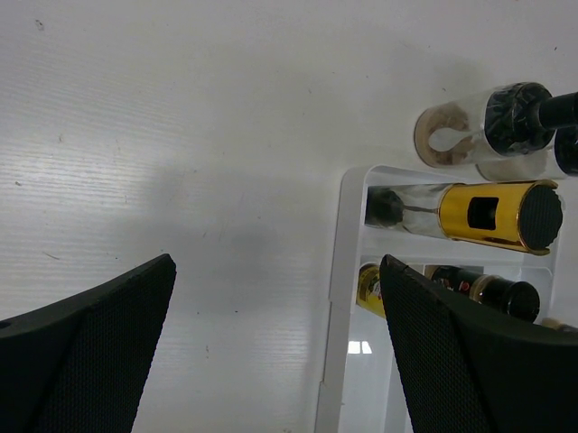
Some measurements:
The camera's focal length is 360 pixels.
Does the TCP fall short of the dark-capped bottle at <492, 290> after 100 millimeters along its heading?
No.
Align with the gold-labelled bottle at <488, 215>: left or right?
The gold-labelled bottle at <488, 215>? right.
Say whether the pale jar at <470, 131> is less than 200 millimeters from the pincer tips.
No.
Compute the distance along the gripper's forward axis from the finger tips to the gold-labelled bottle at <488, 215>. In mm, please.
Around 54 millimeters to go.
